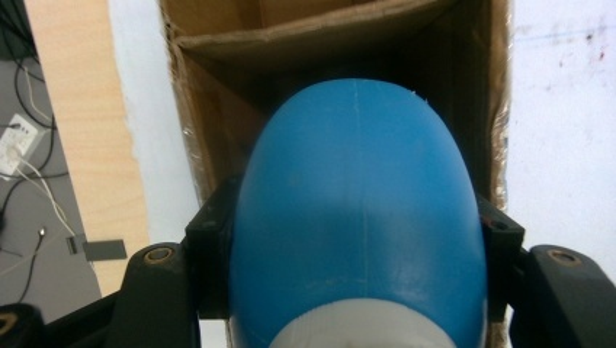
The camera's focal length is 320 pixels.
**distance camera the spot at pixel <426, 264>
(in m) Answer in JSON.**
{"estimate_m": 0.064}

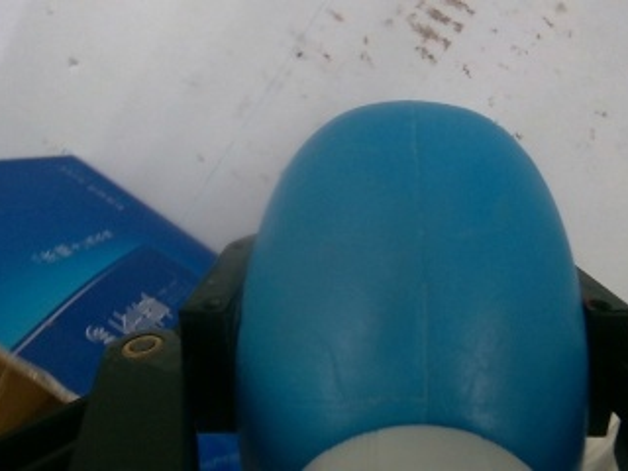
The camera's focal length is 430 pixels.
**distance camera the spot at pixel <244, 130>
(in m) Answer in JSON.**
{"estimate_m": 0.286}

